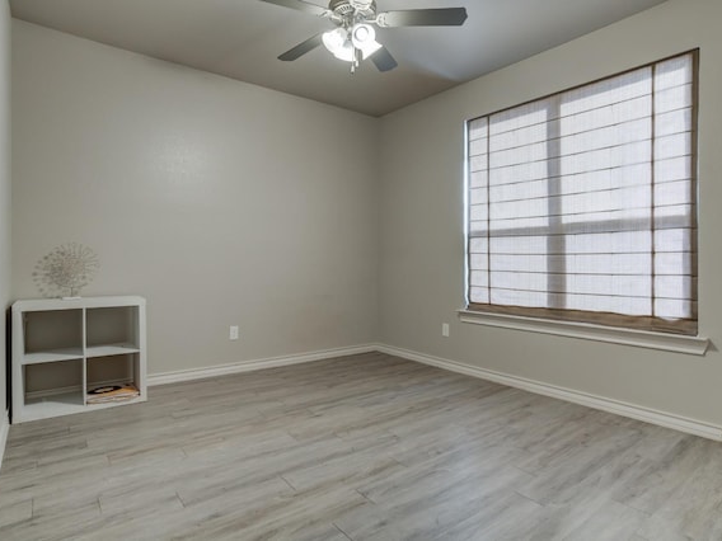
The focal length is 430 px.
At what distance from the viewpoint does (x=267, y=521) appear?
168 centimetres

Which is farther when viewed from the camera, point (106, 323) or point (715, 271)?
point (106, 323)

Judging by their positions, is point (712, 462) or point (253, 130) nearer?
point (712, 462)

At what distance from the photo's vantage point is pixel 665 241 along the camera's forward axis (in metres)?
2.66

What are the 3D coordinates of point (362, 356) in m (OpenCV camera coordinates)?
(0.02, 0.91, 4.59)

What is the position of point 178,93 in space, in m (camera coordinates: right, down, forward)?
(-1.49, -1.45, 3.57)

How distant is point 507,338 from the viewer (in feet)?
11.7

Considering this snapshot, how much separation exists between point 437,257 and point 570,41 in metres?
2.02

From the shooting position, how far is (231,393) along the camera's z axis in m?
3.29

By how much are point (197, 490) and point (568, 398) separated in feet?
8.26

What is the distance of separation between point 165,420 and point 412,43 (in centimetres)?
306

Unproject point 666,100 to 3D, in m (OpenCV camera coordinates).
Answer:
(1.89, -1.05, 2.65)

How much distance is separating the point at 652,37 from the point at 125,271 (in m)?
3.97

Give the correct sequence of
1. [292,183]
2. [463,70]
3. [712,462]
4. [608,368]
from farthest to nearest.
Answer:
[292,183], [463,70], [608,368], [712,462]

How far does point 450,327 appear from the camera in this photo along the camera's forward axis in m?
4.05

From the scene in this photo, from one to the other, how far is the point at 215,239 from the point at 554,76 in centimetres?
300

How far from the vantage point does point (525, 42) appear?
10.2 feet

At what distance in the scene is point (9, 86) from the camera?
2.81 meters

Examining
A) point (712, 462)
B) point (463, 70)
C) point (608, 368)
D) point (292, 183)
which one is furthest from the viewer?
point (292, 183)

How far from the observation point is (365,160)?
478 centimetres

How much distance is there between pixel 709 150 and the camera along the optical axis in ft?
8.06

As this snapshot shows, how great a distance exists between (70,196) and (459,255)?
313cm
